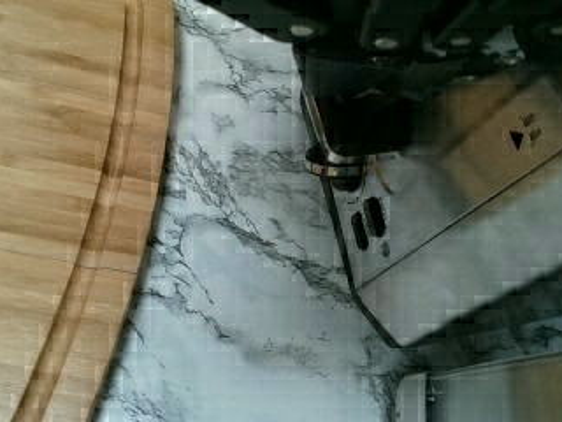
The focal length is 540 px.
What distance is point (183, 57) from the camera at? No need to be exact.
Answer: Roughly 30 cm from the viewpoint.
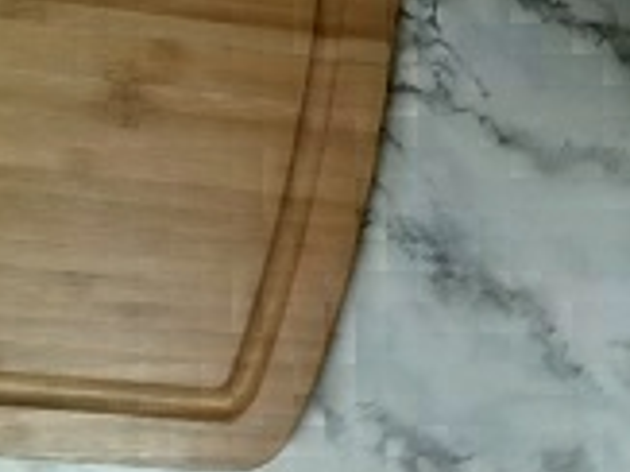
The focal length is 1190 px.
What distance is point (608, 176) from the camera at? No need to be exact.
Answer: Roughly 39 cm from the viewpoint.
